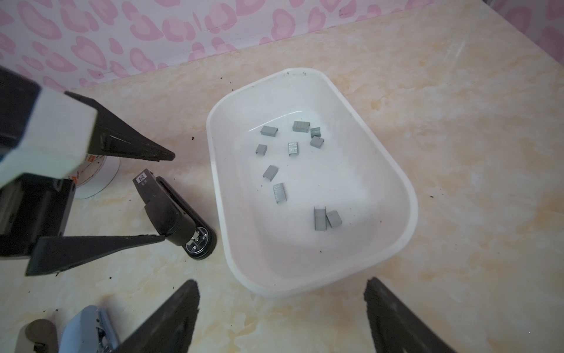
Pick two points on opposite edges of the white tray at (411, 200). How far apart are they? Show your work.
Actual size ≈ 16.2 cm
Edge pixels: (217, 212), (383, 146)
Size in pixels = √((383 − 217)² + (212 − 146)²) = 179 px
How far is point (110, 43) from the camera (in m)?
0.487
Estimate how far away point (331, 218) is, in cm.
21.7
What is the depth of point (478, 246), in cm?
18.5
